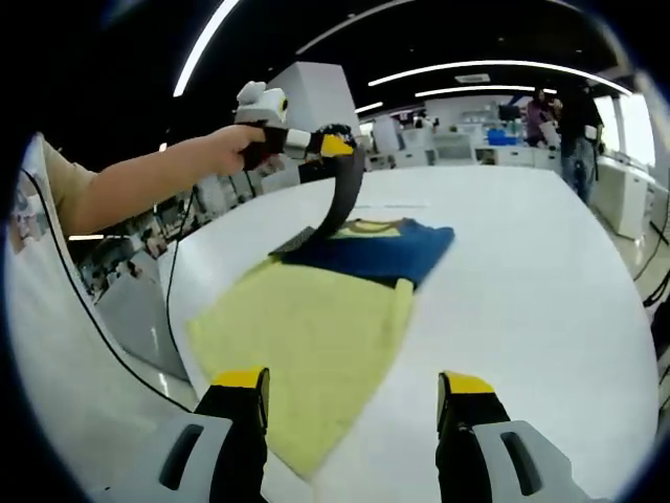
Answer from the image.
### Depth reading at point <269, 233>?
approx. 659mm

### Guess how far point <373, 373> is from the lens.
approx. 174mm

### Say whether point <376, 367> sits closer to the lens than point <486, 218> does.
yes

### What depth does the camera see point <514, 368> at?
approx. 127mm

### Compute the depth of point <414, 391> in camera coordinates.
approx. 150mm

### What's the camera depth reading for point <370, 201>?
approx. 646mm

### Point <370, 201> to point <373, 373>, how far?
approx. 554mm

